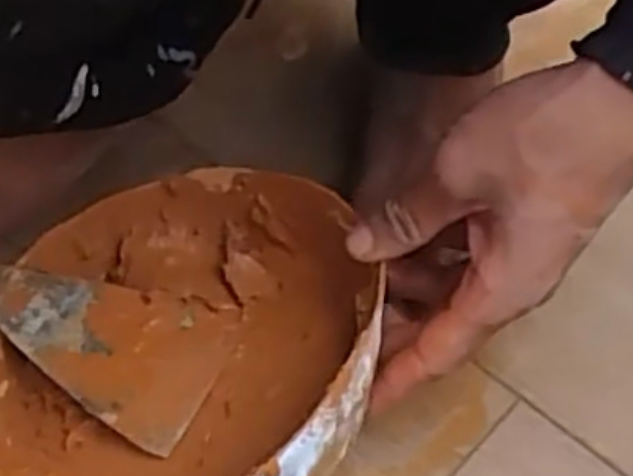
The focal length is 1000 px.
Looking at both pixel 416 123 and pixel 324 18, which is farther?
pixel 324 18

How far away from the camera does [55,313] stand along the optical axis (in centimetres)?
45.0

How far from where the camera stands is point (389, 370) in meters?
0.402

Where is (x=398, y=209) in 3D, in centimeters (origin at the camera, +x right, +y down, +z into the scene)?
(3.1, -1.1, 38.6)

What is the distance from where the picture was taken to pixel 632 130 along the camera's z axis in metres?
0.345

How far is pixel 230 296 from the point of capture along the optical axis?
46.8 centimetres

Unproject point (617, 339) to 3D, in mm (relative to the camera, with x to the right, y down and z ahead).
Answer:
(149, 50, 501)

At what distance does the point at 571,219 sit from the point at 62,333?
22.8cm

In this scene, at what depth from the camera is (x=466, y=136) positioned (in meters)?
0.361

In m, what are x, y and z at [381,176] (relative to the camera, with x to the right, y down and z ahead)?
(0.030, -0.029, 0.468)

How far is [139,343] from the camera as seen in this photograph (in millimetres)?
446

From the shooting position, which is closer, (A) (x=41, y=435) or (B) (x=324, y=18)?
(A) (x=41, y=435)

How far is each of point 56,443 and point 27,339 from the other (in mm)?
49

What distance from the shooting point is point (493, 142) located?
35.5 centimetres

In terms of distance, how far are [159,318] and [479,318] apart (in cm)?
15.6

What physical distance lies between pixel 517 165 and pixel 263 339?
156 mm

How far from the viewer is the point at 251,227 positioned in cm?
48.4

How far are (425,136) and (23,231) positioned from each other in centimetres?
21.5

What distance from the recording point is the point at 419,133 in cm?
47.2

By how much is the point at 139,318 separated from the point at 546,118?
0.207 metres
